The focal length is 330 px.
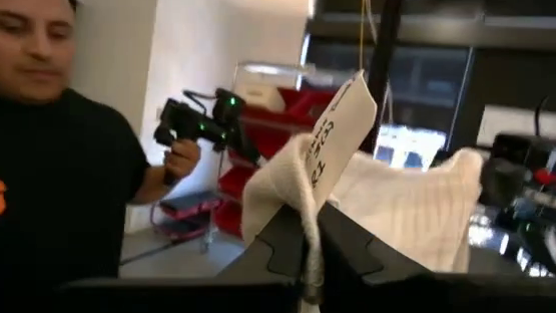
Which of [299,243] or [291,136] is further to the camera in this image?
[291,136]

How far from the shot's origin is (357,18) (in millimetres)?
3145

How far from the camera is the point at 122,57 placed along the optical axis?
2826 mm

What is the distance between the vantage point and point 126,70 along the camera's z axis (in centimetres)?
281.9

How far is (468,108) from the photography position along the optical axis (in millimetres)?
2710

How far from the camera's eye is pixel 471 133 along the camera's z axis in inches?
106.25

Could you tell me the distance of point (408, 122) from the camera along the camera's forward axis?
2.99m

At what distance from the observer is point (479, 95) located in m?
2.67

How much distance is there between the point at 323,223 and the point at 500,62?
317.1 cm

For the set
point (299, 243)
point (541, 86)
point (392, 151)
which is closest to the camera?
point (299, 243)

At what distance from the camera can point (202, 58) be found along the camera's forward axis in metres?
3.09

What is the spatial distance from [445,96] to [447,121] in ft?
0.72

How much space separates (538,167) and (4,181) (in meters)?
0.79

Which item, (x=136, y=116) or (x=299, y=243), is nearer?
(x=299, y=243)

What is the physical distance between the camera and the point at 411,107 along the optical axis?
2.98 meters

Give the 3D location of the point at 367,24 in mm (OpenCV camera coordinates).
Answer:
(853, -1259, 3088)

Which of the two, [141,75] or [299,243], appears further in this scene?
[141,75]

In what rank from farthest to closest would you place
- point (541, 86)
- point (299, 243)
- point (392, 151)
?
point (392, 151) → point (541, 86) → point (299, 243)

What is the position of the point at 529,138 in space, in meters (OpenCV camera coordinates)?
(0.351, -0.024, 0.450)

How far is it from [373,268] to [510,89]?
314.1 cm

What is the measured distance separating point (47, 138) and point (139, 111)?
238.1cm

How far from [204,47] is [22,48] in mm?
2743

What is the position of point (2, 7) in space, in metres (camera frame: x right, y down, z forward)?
(-0.404, -0.218, 0.468)
